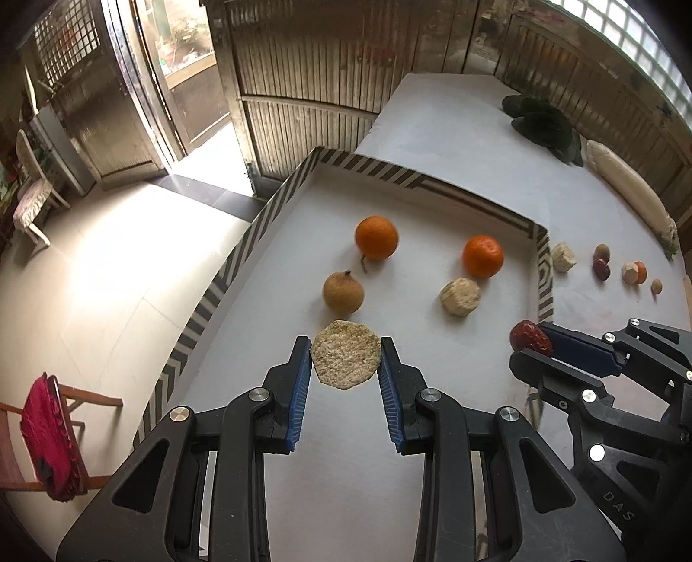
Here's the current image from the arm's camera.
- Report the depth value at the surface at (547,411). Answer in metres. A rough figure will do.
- 0.15 metres
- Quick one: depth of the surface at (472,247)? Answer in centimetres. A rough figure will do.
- 18 centimetres
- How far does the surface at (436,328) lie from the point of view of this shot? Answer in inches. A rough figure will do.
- 7 inches
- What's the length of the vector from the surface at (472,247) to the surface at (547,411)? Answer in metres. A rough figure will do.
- 0.15 metres
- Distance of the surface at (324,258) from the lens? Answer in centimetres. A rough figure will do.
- 20 centimetres
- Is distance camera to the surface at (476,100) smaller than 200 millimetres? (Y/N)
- N
